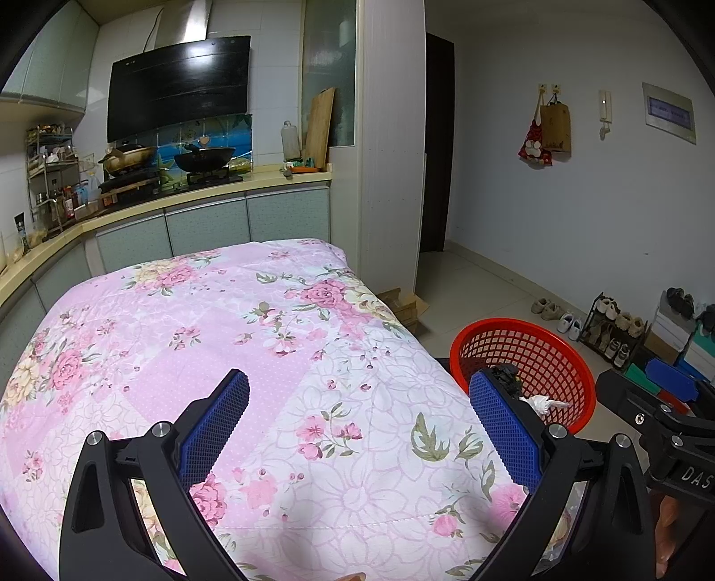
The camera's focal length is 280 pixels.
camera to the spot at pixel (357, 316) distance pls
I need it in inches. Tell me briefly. Relative to the camera, the spot at pixel (357, 316) sits at a depth of 13.0 in.
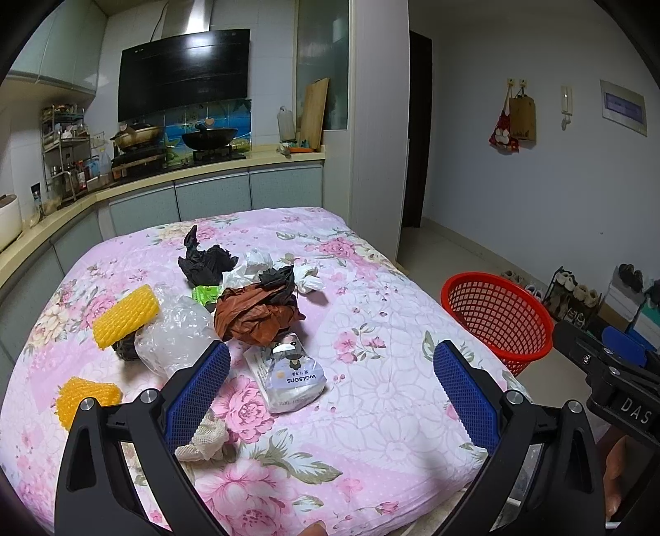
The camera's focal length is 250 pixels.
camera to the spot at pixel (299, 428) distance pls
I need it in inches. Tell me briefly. Relative to the camera, the spot at pixel (299, 428) sits at a depth of 6.5 in.
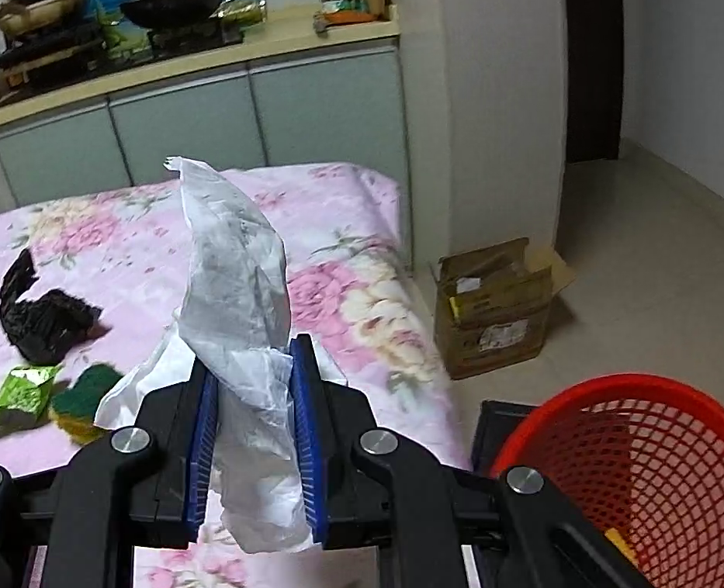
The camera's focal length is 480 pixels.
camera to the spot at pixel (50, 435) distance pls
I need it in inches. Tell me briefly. Relative to the camera, the spot at pixel (50, 435) sits at a depth of 10.2 in.
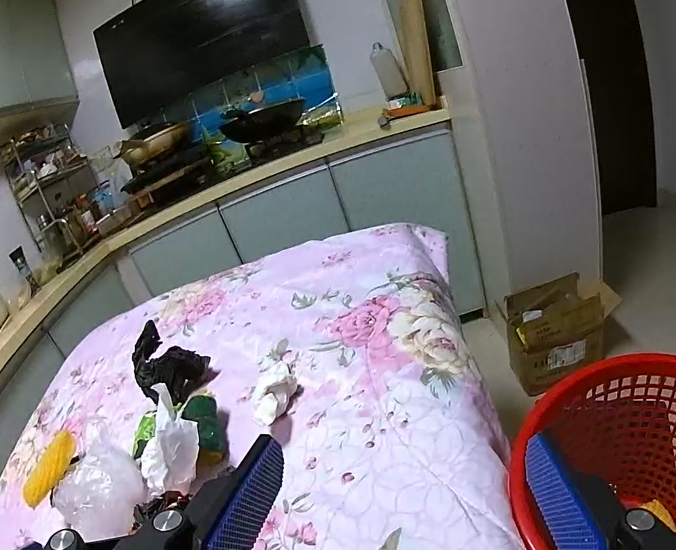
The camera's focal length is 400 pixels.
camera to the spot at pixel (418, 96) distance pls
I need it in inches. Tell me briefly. Relative to the camera, the spot at pixel (418, 96) sits at a depth of 47.2 in.
